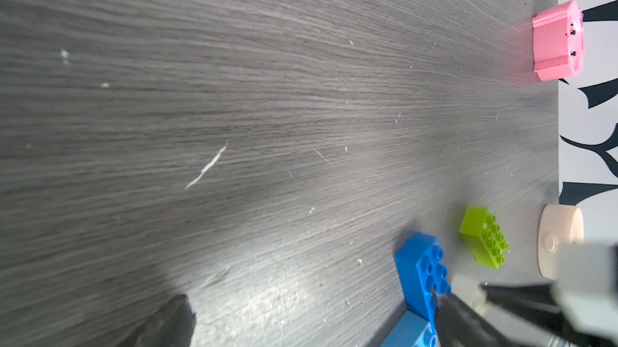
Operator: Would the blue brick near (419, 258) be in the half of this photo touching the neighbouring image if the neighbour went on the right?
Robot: Yes
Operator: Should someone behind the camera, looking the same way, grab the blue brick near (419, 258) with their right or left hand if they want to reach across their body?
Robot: Left
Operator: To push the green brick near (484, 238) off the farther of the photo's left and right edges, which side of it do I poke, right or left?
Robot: Right
